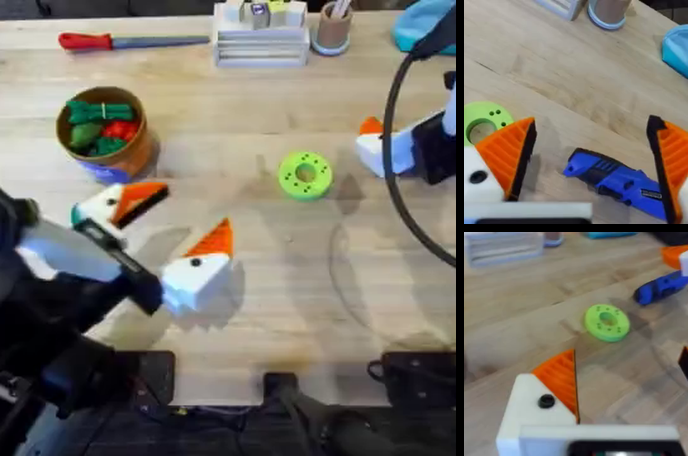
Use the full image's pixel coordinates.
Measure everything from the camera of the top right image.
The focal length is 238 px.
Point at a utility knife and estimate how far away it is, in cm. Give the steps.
Position in the image: (620, 182)
Opposite edges: (614, 198), (627, 166)
Span in the image = sqrt((627 - 614)^2 + (198 - 166)^2) = 35 px
Actual span: about 4.7 cm
Depth = focal length * actual span / span in the image = 238 * 4.7 / 35 = 32.0 cm
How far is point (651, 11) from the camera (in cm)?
52.5
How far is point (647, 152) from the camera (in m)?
0.399
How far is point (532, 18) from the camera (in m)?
0.420
